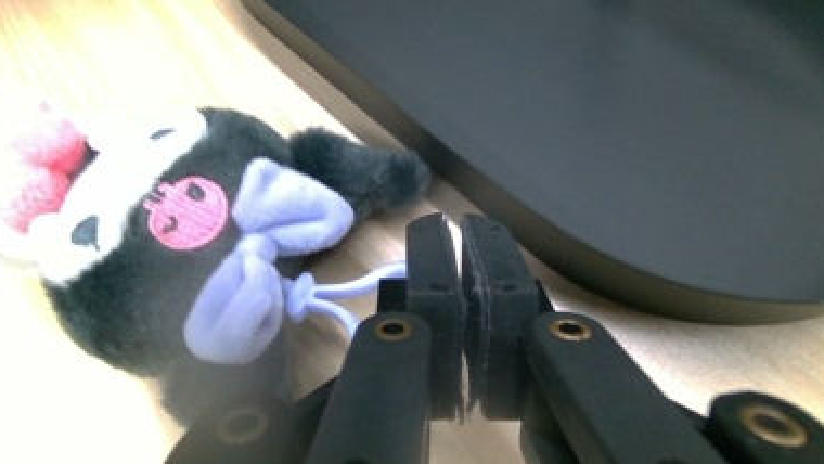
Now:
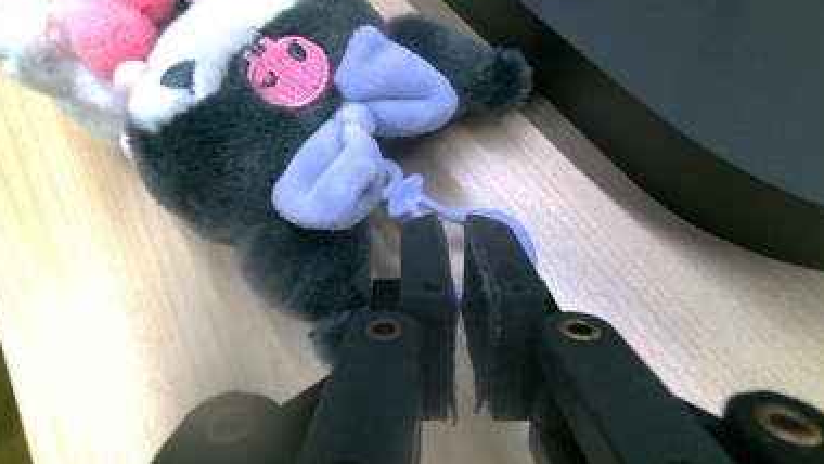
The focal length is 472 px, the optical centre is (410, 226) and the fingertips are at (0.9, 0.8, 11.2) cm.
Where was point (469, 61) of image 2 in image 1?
[365, 170]
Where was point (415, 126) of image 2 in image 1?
[314, 245]
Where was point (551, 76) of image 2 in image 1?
[451, 164]
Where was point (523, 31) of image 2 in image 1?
[416, 134]
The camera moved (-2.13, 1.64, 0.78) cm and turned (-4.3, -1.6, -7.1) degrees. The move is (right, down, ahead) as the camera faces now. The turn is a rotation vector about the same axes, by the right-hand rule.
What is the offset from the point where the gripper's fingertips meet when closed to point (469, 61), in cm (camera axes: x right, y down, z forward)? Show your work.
Match in image 1: (365, 170)
Lens distortion: small
Without the rotation = (365, 170) rotated by (4.3, 1.6, 7.1) degrees = (387, 130)
Shift in x = 387 - 469 = -82 px
Pixels from centre = 387 - 410 = -23 px
Depth = (focal length * move right - pixels from centre * move ahead) / shift = (472 * (-2.13) - (-23) * 0.78) / (-82) = (-1005.36 - (-17.94)) / (-82) = -987.42 / (-82) = 12.0 cm
Right of the camera = (x - centre x) * depth / focal length = (469 - 410) * 12.0 / 472 = 1.5 cm
Down from the camera = (y - centre y) * depth / focal length = (61 - 226) * 12.0 / 472 = -4.2 cm
From the fingertips = (right, down, depth) - fingertips = (1.5, -4.2, 12.0) - (0.9, 0.8, 11.2) = (0.6, -5.0, 0.8) cm
Would closing now pinch that exact spot? no
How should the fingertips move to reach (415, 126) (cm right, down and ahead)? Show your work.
Match in image 1: (314, 245)
Lens distortion: small
Without the rotation = (314, 245) rotated by (4.3, 1.6, 7.1) degrees = (328, 198)
Shift in x = 328 - 415 = -87 px
Pixels from centre = 328 - 410 = -82 px
Depth = (focal length * move right - pixels from centre * move ahead) / shift = (472 * (-2.13) - (-82) * 0.78) / (-87) = (-1005.36 - (-63.96)) / (-87) = -941.4 / (-87) = 10.8 cm
Right of the camera = (x - centre x) * depth / focal length = (415 - 410) * 10.8 / 472 = 0.1 cm
Down from the camera = (y - centre y) * depth / focal length = (126 - 226) * 10.8 / 472 = -2.3 cm
From the fingertips = (right, down, depth) - fingertips = (0.1, -2.3, 10.8) - (0.9, 0.8, 11.2) = (-0.8, -3.1, -0.4) cm
Would closing now pinch that exact spot? no
